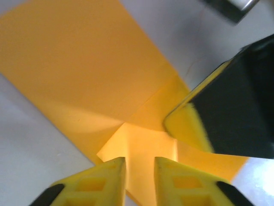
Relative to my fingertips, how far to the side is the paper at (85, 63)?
left 39 millimetres

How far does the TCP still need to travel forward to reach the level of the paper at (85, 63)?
about 53 millimetres

